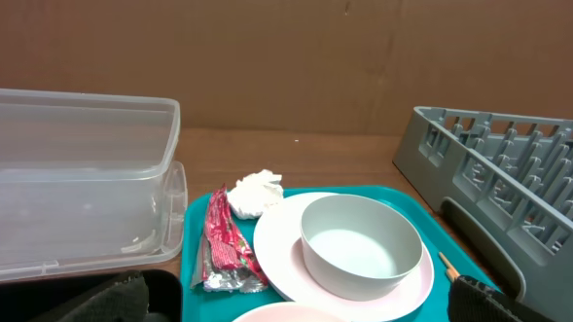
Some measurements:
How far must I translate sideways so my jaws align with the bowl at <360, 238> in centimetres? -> Right by 7 centimeters
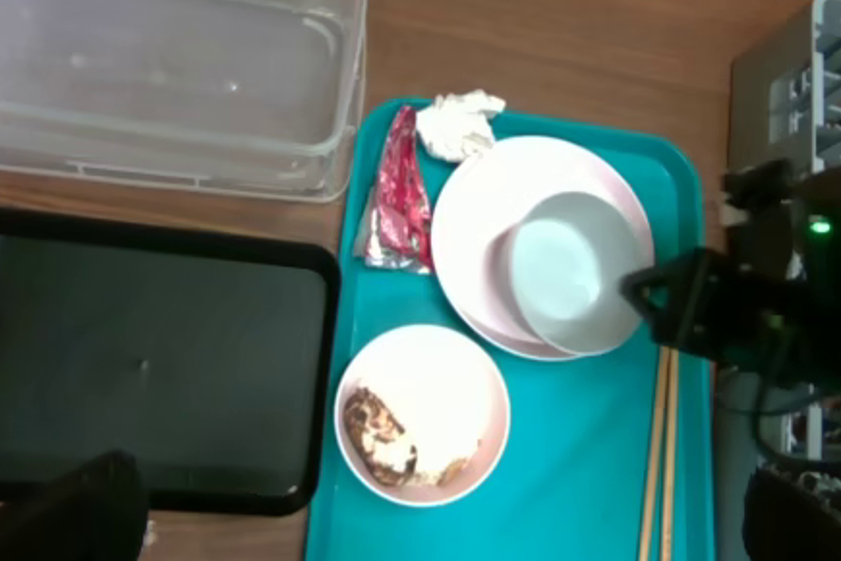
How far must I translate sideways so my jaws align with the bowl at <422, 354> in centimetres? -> Left by 2 centimeters
